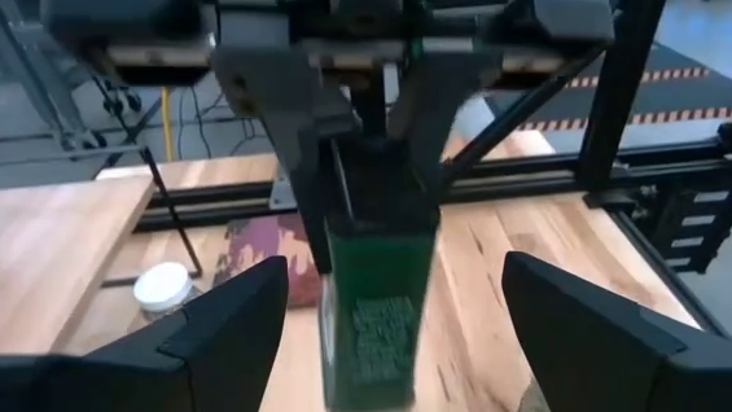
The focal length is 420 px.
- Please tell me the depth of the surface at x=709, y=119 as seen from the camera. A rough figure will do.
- 212 centimeters
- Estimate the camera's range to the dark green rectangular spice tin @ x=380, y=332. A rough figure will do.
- 12 centimeters
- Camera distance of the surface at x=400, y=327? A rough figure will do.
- 12 centimeters
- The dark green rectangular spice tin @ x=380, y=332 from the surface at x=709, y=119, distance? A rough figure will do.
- 270 centimeters
